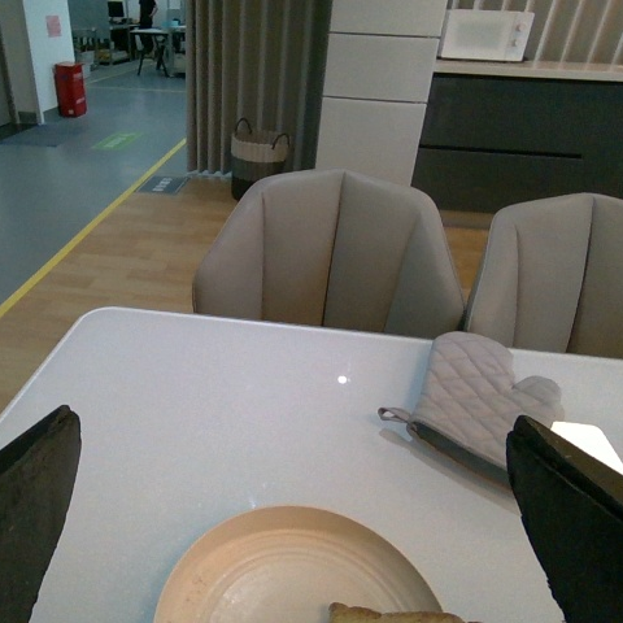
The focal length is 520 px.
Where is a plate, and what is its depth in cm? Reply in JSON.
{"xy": [270, 571], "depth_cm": 45.3}
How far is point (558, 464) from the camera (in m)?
0.085
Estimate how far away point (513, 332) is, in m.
0.889
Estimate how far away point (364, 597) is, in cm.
43.3
